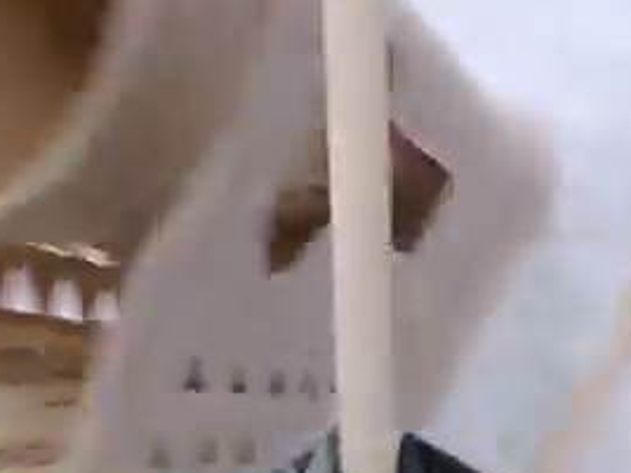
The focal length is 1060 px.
> So how far is the spot at pixel (88, 283) from the spot at pixel (493, 382)?
[A] 5 inches [B] 8 inches
A
> Depth to the spot at pixel (154, 107), please.
[A] 6 inches [B] 13 inches
A
> Can you estimate how far the spot at pixel (191, 5) is from the spot at pixel (130, 427)?
[A] 3 inches [B] 2 inches
A
> Is the spot at pixel (76, 137) in excess of 10 inches from the lens?
[A] Yes [B] No
B
> The spot at pixel (493, 382) — depth?
[A] 22 inches [B] 3 inches [C] 6 inches [D] 12 inches
D
> whats closer to the camera the spot at pixel (88, 283) or the spot at pixel (165, 335)
[A] the spot at pixel (165, 335) [B] the spot at pixel (88, 283)
A
> In terms of distance to the camera, which is greater: the spot at pixel (130, 427) or the spot at pixel (191, 5)?
[A] the spot at pixel (191, 5) [B] the spot at pixel (130, 427)
B
> What is the direct line distance between the spot at pixel (165, 335) and the spot at pixel (76, 137)?
[A] 1 inch [B] 2 inches [C] 4 inches
B
